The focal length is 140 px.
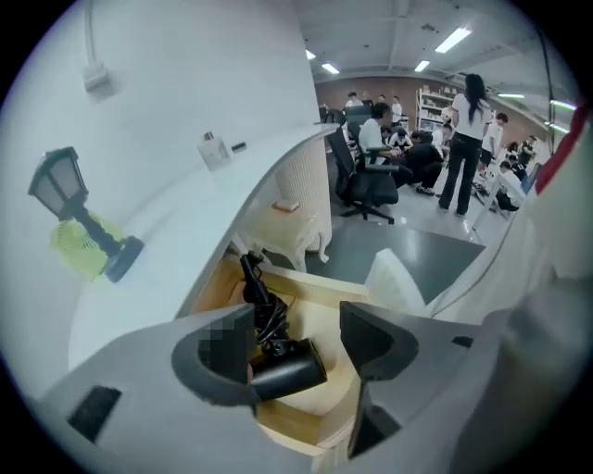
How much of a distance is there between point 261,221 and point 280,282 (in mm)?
520

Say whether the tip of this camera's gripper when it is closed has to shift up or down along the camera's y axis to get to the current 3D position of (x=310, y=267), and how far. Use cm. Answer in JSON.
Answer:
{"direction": "down", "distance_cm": 17.2}

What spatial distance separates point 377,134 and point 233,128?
152.3 centimetres

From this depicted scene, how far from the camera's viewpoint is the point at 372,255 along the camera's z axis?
37.99 inches

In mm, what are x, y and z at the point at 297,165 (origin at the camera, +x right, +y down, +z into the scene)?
(8, -341, 630)

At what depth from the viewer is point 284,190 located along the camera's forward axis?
0.747 meters

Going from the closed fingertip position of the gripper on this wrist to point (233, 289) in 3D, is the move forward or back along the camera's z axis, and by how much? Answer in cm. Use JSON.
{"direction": "forward", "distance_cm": 22.4}

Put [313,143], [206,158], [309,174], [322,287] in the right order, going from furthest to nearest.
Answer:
[309,174], [313,143], [206,158], [322,287]

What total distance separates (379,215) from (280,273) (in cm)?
159.5

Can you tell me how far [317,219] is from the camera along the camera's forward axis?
0.724 meters

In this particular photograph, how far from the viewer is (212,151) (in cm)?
28.9

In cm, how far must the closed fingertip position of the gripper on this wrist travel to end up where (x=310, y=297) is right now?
16.2

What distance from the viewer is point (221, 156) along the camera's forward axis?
0.311m

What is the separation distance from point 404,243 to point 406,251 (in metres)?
0.087

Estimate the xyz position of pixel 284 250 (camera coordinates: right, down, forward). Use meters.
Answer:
(-0.048, 0.062, 0.593)

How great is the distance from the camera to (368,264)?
0.922 m

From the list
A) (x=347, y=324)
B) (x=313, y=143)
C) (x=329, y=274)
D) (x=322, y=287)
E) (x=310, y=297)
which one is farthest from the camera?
(x=329, y=274)

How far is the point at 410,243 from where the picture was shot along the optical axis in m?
0.951

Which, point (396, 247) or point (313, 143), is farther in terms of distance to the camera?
point (396, 247)

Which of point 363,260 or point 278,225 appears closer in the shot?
point 278,225

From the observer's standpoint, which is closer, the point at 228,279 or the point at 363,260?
the point at 228,279

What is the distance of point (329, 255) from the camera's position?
1037 mm

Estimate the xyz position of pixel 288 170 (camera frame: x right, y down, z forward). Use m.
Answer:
(-0.037, -0.325, 0.658)

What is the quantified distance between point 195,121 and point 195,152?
156 millimetres

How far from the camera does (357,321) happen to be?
0.064 metres

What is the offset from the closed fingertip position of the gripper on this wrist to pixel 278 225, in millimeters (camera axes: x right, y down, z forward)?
(-95, -106, 571)

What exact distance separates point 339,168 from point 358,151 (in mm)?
681
